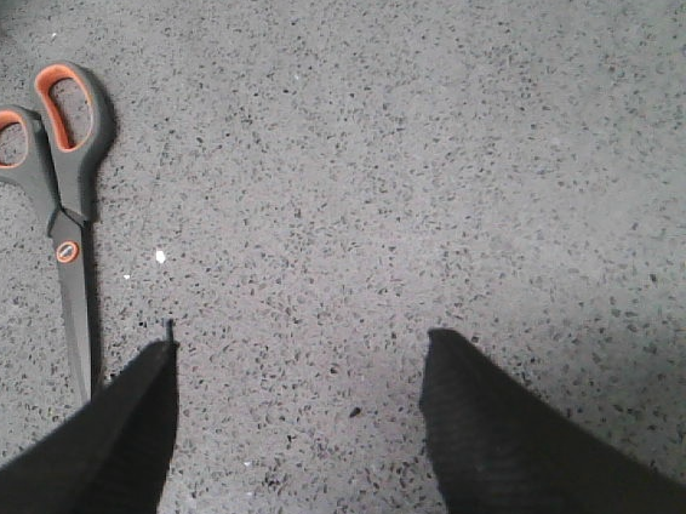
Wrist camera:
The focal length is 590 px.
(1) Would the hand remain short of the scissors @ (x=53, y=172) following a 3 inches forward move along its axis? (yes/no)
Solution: Yes
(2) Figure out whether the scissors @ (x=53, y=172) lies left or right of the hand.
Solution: Left
